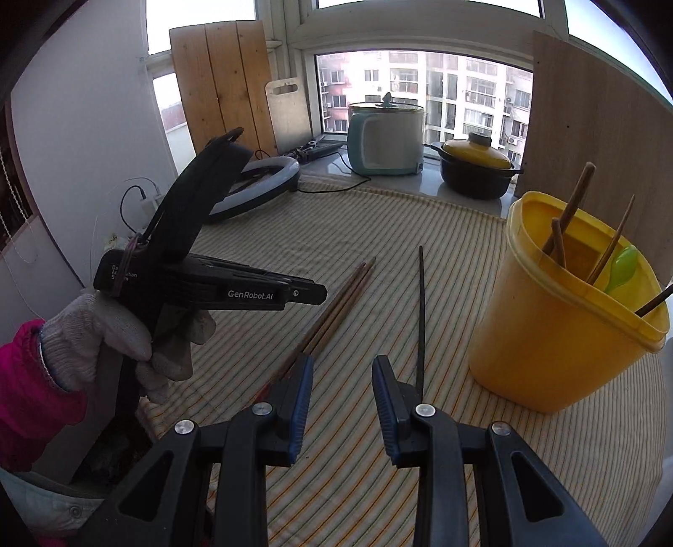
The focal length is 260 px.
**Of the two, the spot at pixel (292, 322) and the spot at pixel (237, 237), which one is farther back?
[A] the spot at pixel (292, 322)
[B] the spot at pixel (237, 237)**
[B]

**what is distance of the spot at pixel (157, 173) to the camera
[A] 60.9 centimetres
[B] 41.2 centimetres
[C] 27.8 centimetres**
[B]

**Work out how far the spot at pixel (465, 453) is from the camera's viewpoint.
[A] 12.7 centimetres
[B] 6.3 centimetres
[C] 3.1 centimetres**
[B]

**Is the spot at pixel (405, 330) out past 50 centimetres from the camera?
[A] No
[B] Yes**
[A]

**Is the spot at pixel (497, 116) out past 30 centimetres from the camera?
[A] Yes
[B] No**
[A]

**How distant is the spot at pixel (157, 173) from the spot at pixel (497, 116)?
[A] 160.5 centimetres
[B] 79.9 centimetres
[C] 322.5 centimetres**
[B]

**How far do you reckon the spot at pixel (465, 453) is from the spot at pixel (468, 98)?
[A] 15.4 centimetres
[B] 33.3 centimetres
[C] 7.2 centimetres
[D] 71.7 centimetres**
[D]

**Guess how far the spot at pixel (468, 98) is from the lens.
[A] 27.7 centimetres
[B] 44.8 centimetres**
[B]

